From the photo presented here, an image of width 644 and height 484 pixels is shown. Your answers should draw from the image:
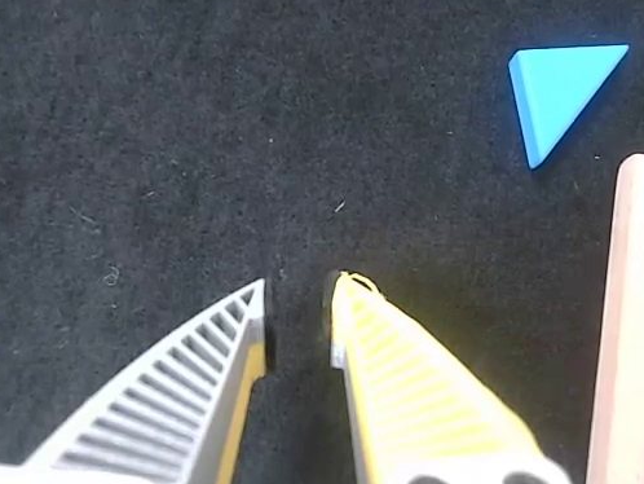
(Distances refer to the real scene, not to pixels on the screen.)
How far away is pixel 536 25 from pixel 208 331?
0.14 m

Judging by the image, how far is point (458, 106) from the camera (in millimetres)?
171

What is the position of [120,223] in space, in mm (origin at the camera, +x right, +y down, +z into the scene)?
(-54, -5, 157)

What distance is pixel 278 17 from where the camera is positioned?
17.4 cm

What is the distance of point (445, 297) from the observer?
15.7cm

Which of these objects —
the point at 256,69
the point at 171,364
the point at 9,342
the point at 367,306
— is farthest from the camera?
the point at 256,69

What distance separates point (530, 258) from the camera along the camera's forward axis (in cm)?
16.1

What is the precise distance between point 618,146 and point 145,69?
13.8cm

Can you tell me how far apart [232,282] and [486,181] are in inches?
2.98

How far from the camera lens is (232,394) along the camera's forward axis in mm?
103

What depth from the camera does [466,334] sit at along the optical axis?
155 mm

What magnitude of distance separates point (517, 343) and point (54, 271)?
122 mm

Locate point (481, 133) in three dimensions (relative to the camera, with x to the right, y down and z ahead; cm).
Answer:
(4.6, -3.1, 16.9)

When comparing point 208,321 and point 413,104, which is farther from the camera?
point 413,104

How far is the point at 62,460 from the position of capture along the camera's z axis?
0.265 feet

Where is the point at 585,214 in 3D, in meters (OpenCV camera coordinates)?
(0.072, -0.008, 0.165)

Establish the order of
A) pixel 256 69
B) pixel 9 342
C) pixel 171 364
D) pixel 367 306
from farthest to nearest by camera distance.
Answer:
pixel 256 69
pixel 9 342
pixel 367 306
pixel 171 364

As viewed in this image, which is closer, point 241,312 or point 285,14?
point 241,312

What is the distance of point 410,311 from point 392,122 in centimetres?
5.4

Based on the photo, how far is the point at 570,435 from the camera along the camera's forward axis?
0.15m

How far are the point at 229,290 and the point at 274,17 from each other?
84 mm

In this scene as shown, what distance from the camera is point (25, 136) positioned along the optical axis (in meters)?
0.16
